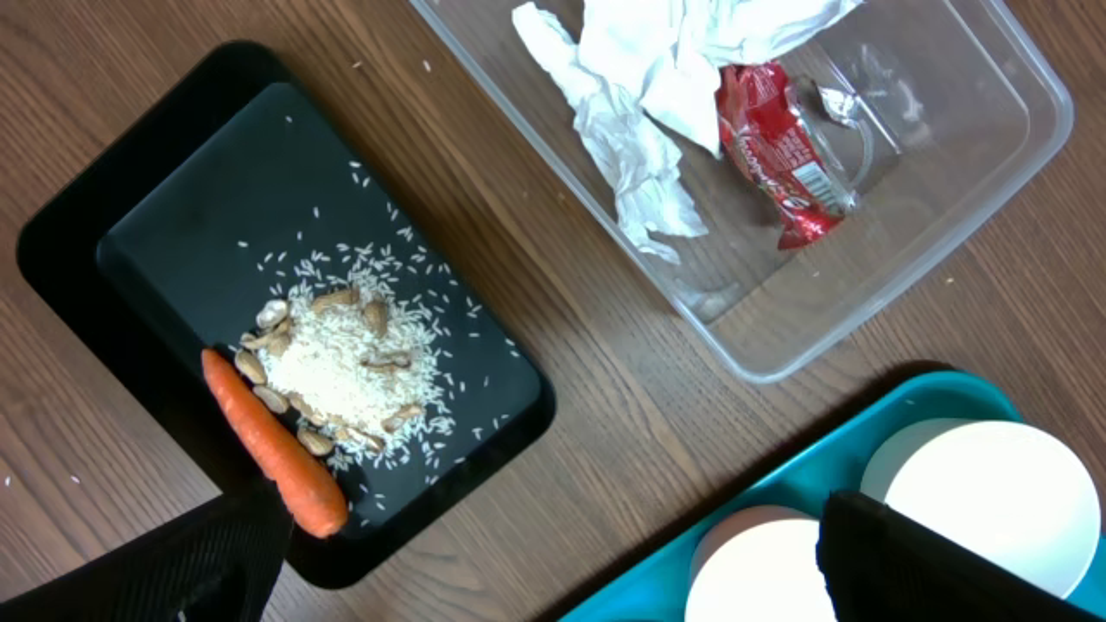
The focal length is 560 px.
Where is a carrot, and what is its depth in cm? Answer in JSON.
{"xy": [313, 498], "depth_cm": 32.6}
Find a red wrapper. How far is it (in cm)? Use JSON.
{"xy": [766, 139], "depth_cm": 30.9}
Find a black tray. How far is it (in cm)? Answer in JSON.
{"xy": [213, 178], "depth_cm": 33.1}
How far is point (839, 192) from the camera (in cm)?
31.3
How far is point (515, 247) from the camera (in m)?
0.339
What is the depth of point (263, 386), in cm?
33.8
